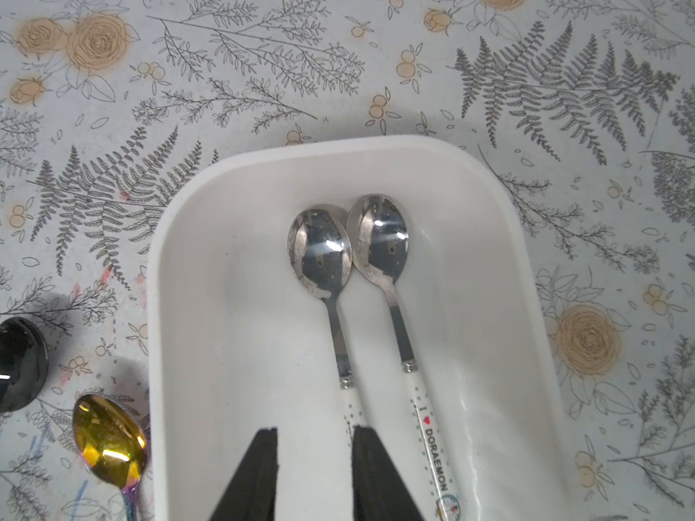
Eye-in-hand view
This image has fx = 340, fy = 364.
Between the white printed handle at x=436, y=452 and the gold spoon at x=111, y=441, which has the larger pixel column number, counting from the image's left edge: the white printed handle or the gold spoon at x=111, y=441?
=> The white printed handle
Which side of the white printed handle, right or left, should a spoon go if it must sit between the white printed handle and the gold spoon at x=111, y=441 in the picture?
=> Left
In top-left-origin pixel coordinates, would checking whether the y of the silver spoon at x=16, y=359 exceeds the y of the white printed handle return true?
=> No
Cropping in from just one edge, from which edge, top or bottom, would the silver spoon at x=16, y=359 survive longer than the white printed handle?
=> Bottom
